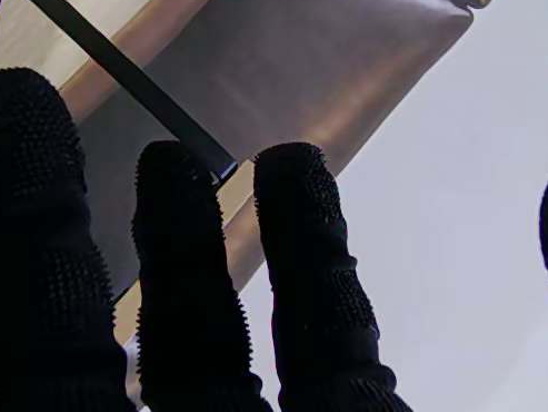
**is pixel column 286, row 137 further away than 0.3 m from cam**
Yes

**Between pixel column 177, row 6 and pixel column 469, row 76, what's the distance? I need it in m.**
0.258 m

**Checking: how far is pixel column 329, row 80 from my camera right now? I need it in m.**
0.527 m

**How far does pixel column 183, row 37 lie from the point of view of this shot? I need it in m.**
0.510 m

**depth of pixel column 397, row 212
I need it in m.**
0.530 m

**Judging from the image, how far is pixel column 329, row 80 from pixel column 200, row 58? I need it in m.**
0.112 m

**Give an estimate of the distance between pixel column 397, row 212 and pixel column 286, row 137. I need it in m.**
0.111 m

